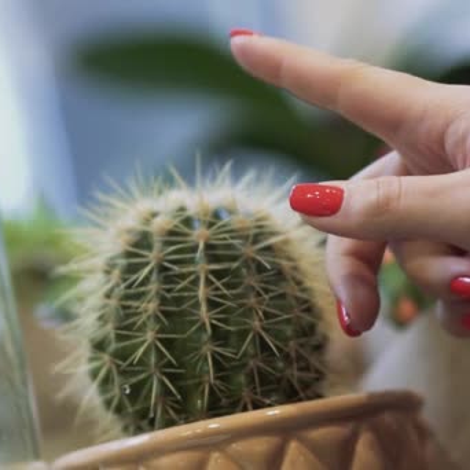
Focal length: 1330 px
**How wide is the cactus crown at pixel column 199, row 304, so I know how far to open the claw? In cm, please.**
9.3

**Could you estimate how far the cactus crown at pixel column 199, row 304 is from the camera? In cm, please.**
42.9

